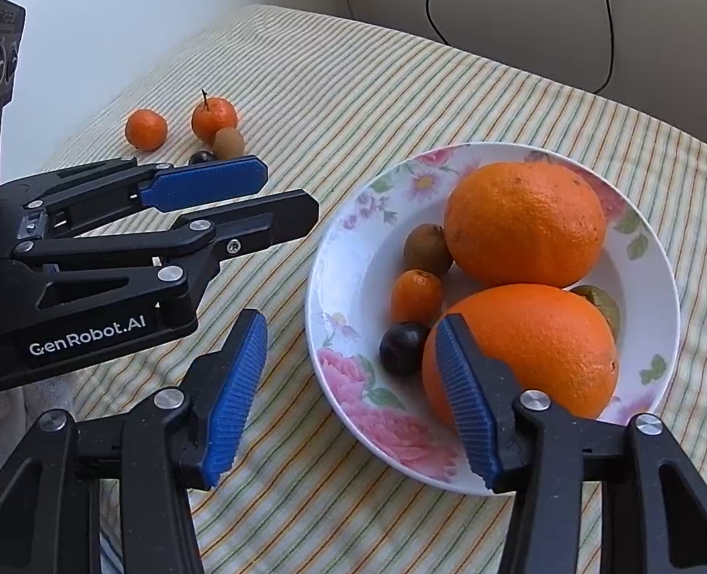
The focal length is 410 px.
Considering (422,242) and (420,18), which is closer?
(422,242)

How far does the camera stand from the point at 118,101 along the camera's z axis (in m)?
0.37

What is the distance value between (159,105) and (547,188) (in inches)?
14.33

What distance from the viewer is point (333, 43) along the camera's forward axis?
334 mm

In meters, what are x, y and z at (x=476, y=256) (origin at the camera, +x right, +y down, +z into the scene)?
(0.049, -0.011, 0.157)

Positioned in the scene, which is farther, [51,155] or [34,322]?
[51,155]

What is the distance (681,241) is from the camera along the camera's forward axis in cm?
18.8

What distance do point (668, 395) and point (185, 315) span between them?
21.5 cm

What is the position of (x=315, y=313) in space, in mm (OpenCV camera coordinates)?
(-17, 12, 179)

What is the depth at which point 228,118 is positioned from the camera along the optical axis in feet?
0.92

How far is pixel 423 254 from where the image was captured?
0.19 m

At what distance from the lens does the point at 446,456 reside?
0.15 meters

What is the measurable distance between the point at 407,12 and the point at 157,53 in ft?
1.17

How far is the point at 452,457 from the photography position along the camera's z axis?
0.15m

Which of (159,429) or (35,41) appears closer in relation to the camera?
(159,429)

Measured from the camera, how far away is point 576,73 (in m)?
0.40

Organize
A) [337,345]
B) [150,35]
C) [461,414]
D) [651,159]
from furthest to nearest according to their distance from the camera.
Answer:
[150,35] > [651,159] > [337,345] > [461,414]

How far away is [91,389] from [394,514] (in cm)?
18.8

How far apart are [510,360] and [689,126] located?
471mm

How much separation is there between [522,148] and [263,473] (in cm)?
21.4

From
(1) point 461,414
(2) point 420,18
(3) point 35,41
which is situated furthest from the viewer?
(2) point 420,18

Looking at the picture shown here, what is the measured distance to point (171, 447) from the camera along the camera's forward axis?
69 mm

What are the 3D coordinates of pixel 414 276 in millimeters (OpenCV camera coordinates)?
(28, -4, 184)
